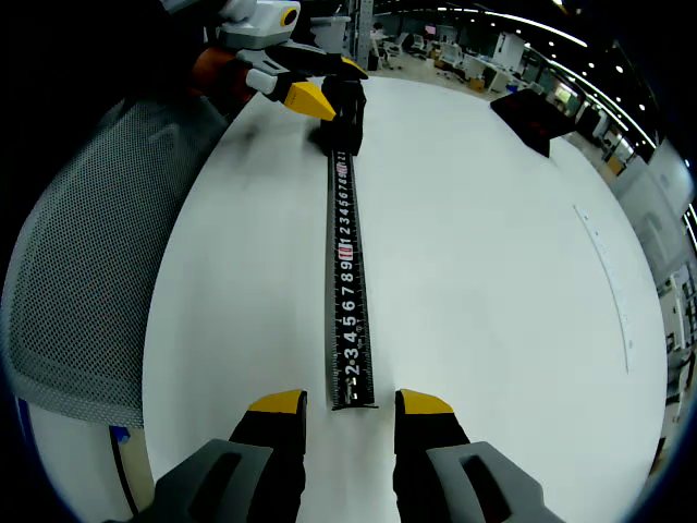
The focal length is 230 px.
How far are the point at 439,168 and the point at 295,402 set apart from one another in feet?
0.81

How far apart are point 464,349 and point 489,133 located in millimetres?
347

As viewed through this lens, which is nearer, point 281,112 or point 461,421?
point 461,421

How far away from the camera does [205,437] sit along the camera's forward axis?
0.11 meters

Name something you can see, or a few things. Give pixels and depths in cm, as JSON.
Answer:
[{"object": "blade", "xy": [346, 295], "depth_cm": 13.9}, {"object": "case", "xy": [346, 104], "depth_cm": 18.8}]

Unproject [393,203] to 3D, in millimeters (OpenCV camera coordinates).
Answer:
(37, -63, 193)

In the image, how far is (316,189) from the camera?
19.6 centimetres

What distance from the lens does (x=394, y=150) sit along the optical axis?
227 millimetres

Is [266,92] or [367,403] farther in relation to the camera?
[266,92]

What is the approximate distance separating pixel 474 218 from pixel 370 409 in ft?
0.60

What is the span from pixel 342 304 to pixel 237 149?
0.23 m

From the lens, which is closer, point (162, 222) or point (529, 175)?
point (162, 222)

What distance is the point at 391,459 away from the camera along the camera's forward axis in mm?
110

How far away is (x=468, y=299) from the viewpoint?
158mm

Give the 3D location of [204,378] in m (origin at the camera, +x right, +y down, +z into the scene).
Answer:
(-0.102, 0.072, 0.125)

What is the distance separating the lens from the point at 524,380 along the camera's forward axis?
0.13 metres

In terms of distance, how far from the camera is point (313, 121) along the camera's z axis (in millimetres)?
249

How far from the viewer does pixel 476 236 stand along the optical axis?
0.18 metres
